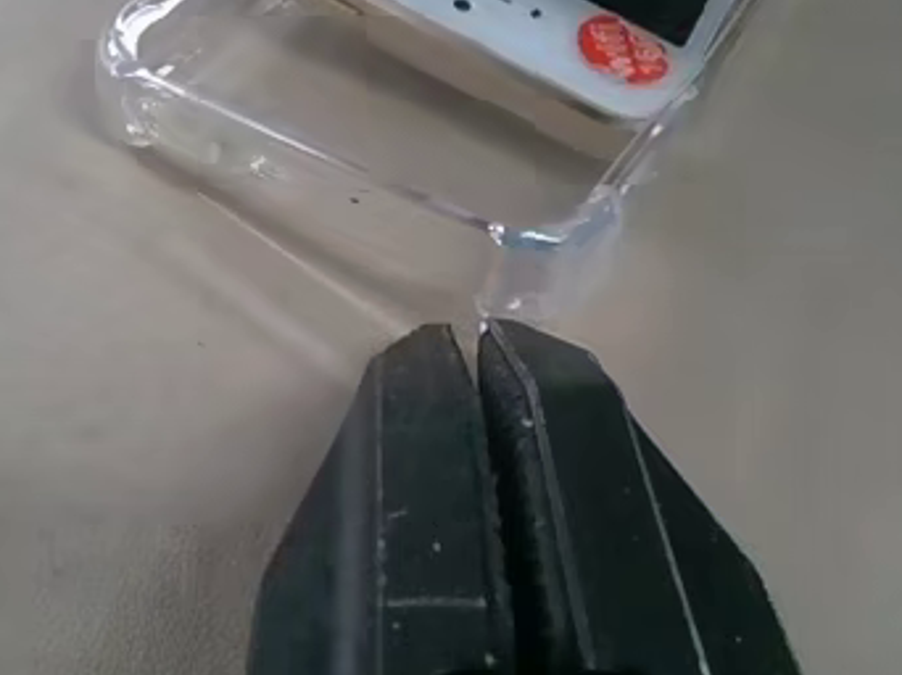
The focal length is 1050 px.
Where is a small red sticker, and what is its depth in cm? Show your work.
Position in the image: (610, 40)
Edge pixels: (581, 27), (662, 76)
Size in pixels = √((662 − 581)² + (76 − 27)²) = 95 px
Real size ≈ 1.1 cm
Distance from the camera = focal length × real size / size in pixels = 1050 × 1.1 / 95 = 12.2 cm
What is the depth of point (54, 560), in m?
0.09
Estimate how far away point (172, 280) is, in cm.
11.3
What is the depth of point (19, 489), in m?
0.10
